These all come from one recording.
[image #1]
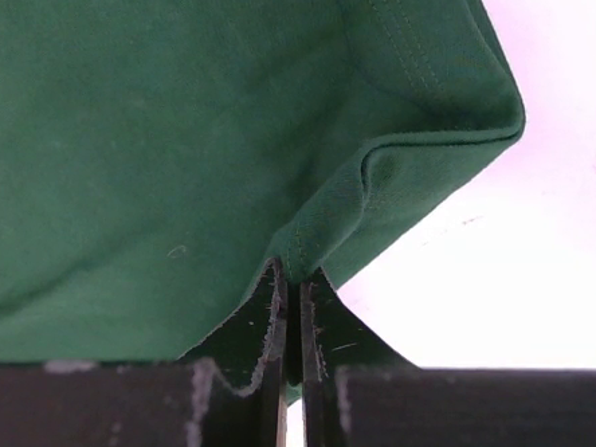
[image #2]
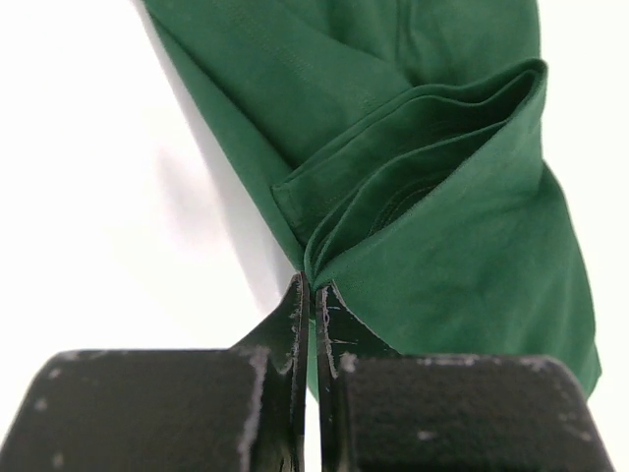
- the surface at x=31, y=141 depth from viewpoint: 7.3 in
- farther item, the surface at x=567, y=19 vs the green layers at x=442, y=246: the surface at x=567, y=19
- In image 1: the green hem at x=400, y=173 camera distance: 6.1 in
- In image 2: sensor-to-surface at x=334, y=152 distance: 7.2 in
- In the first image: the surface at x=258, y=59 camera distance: 6.4 in
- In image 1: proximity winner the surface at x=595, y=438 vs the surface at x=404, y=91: the surface at x=595, y=438
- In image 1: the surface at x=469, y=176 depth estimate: 6.3 in
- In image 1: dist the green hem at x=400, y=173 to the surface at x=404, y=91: 0.9 in
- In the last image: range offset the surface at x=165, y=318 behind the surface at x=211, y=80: 1.1 in
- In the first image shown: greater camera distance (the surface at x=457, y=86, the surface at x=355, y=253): the surface at x=355, y=253
